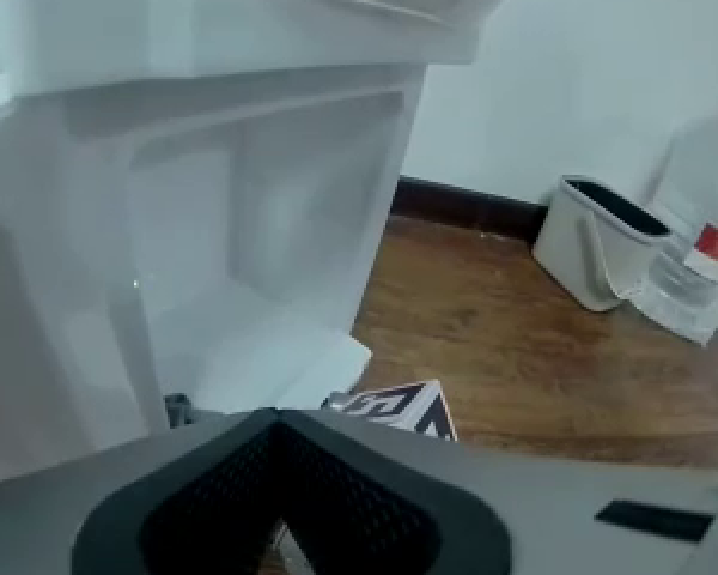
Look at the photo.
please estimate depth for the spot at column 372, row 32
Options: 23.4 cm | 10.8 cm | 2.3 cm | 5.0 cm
10.8 cm

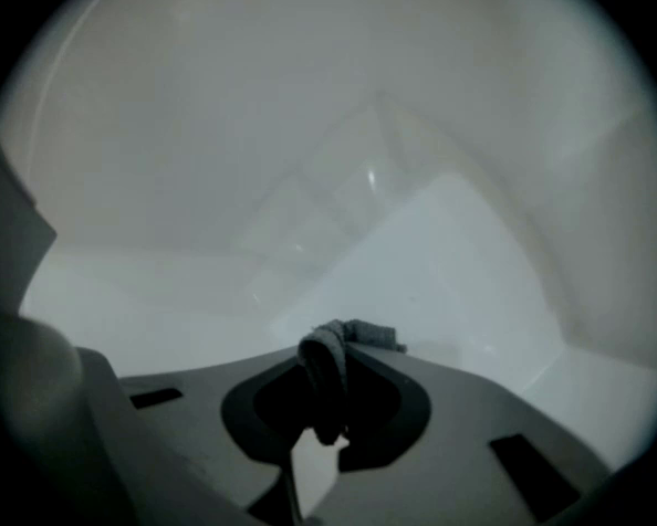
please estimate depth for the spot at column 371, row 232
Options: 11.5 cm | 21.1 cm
11.5 cm

